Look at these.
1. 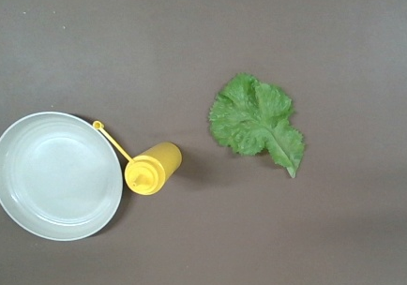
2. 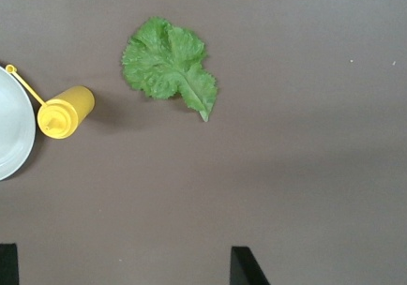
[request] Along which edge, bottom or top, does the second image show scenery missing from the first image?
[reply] bottom
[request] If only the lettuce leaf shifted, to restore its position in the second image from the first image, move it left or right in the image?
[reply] left
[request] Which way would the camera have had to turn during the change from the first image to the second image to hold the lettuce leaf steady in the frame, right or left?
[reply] left
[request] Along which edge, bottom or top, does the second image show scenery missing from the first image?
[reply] bottom
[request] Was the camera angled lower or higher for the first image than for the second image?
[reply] higher
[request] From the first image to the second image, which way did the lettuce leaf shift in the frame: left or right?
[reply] left
